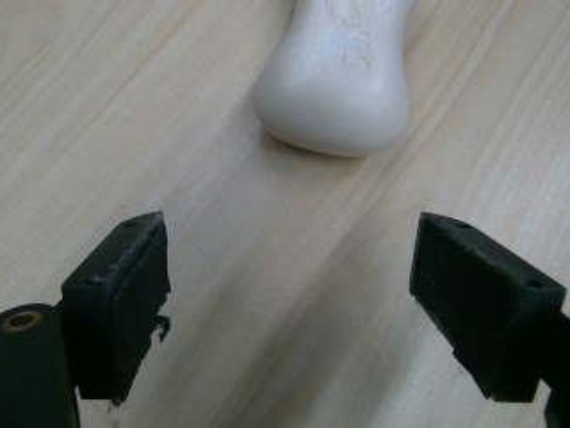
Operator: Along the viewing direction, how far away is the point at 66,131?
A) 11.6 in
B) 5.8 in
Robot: B)
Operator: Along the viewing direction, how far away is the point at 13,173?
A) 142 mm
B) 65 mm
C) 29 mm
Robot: A)
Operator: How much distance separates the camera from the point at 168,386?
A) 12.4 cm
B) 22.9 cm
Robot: A)
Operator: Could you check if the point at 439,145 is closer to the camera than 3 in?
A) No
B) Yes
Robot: A)
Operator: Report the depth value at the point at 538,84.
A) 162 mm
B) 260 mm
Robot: A)
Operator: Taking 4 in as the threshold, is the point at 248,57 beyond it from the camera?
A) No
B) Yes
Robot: B)
